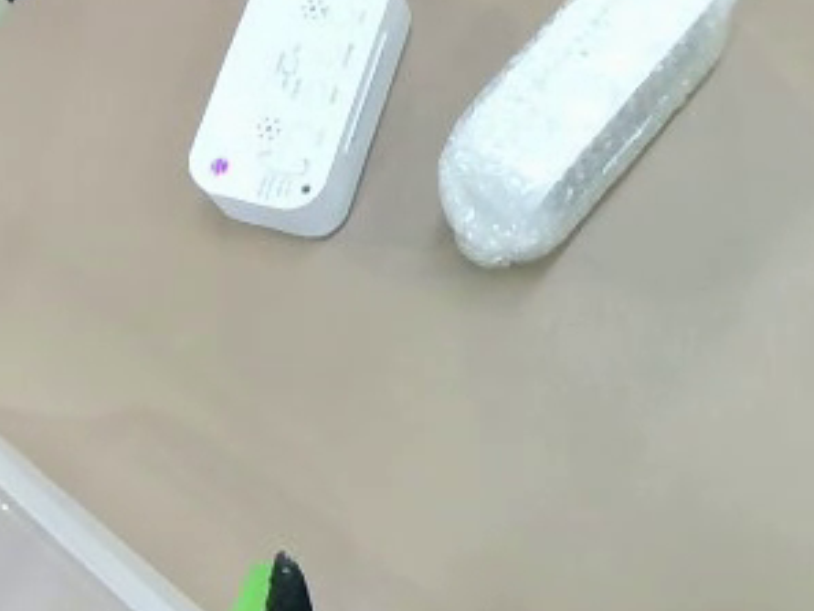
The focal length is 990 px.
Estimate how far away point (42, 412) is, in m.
0.465
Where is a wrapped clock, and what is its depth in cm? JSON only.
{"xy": [596, 89], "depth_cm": 40.4}
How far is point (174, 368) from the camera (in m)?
0.466
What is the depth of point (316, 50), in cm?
45.0
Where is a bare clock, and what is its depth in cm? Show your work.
Position in the image: (302, 89)
Edge pixels: (225, 60), (379, 111)
Size in pixels = sqrt((379 - 225)^2 + (111 - 60)^2) = 162 px
Actual size: about 7.8 cm
Depth = focal length * actual size / size in pixels = 990 * 7.8 / 162 = 47.7 cm
